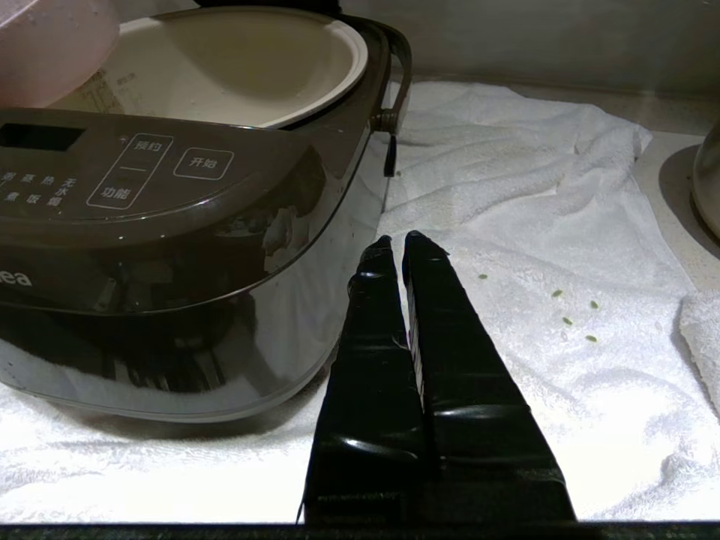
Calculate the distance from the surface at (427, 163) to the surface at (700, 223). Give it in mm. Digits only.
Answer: 284
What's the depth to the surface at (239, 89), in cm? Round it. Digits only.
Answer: 45
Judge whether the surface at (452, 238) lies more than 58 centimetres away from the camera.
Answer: No.
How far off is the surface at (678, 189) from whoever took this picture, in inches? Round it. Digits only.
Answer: 20
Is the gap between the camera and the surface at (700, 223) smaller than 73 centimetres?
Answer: Yes.
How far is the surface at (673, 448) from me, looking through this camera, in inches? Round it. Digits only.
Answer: 13
